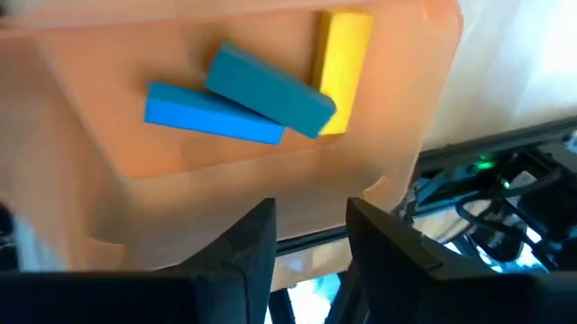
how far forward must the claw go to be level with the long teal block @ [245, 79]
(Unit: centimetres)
About 6.4 centimetres, forward only.
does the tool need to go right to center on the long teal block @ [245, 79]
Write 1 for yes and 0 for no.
0
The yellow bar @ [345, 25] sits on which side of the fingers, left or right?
Right!
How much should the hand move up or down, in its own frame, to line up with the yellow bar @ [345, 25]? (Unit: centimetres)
The TCP, moving up or down in the gripper's own frame to center on the yellow bar @ [345, 25], needs to go 6.9 centimetres up.
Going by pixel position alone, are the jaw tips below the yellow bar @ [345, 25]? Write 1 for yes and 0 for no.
1.
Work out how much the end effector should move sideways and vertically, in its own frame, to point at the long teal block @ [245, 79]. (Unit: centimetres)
Move the gripper 3.3 centimetres to the left and 4.2 centimetres up.
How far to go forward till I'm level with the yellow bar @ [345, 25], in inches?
2.9 inches in the pointing direction.
